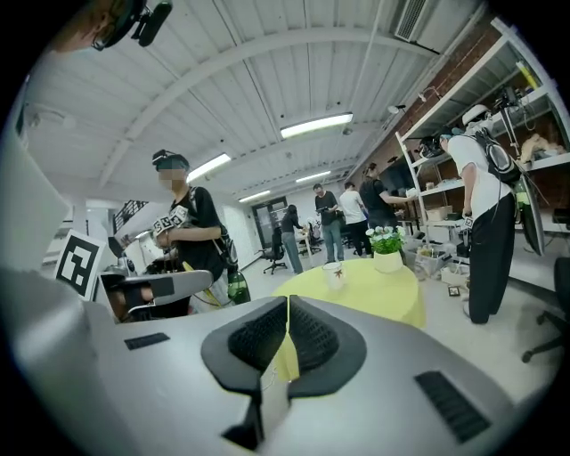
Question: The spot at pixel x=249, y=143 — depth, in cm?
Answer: 260.3

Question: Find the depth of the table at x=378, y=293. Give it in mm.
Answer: 376

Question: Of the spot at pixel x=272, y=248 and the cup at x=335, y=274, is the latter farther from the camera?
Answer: no

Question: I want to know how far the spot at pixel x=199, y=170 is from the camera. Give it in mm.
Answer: 2262

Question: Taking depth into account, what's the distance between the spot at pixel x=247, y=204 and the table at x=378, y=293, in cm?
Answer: 579.3

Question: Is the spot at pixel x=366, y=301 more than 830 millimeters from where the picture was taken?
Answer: no

